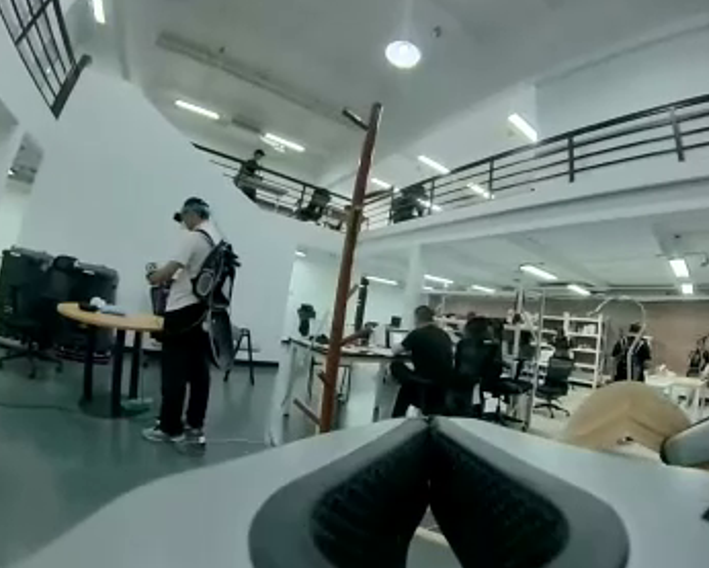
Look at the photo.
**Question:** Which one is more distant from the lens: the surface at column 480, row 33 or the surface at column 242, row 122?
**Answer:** surface at column 242, row 122

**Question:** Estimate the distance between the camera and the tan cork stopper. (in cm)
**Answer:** can't see any tan cork stopper

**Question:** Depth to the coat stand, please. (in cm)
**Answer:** 82

